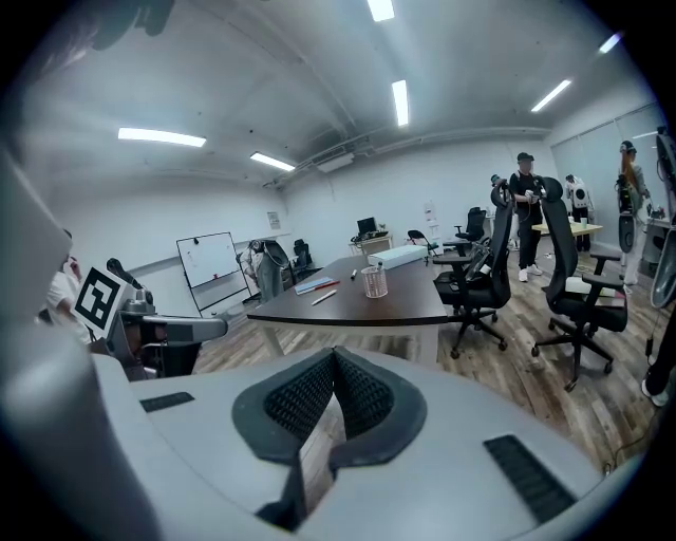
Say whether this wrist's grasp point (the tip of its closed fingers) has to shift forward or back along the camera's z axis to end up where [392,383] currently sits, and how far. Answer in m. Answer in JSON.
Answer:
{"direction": "back", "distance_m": 0.044}

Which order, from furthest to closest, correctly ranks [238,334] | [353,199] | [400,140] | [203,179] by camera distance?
[353,199], [400,140], [203,179], [238,334]

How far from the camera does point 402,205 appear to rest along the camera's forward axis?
375.0 cm

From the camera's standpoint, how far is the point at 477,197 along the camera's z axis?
2.911m

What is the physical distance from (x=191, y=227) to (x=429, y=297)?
3924 millimetres

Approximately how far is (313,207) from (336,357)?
5146 mm

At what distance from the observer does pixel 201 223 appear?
8.886ft

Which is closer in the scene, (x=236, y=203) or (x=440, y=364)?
(x=440, y=364)

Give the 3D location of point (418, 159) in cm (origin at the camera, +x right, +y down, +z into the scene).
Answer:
(207.6, -273.0, 328.4)

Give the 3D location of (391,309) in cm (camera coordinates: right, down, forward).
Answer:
(17.0, 12.7, 46.6)

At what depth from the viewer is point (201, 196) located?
2712 mm

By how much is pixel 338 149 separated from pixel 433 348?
4.321 metres

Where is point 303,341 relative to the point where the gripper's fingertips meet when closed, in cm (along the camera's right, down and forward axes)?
(-34.5, 75.4, 151.8)

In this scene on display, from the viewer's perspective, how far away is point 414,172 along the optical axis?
134.85 inches

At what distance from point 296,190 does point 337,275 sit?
484.9 centimetres

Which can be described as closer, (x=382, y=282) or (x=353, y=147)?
(x=382, y=282)

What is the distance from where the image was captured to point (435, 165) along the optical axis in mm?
3157

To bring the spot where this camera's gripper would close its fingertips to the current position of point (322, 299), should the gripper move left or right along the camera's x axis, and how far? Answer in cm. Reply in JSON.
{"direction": "left", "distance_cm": 5.1}

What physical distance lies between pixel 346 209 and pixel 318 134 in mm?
2093

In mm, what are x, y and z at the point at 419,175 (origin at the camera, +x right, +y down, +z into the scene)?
(2093, -2294, 3395)

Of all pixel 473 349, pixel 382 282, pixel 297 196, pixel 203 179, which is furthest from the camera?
pixel 297 196

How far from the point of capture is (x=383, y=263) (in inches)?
35.31

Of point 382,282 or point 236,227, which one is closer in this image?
point 382,282

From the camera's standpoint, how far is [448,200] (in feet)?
10.676

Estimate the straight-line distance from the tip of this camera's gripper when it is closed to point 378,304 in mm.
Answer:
443

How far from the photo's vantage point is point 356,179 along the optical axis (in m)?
4.077

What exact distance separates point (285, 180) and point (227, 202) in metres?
2.162
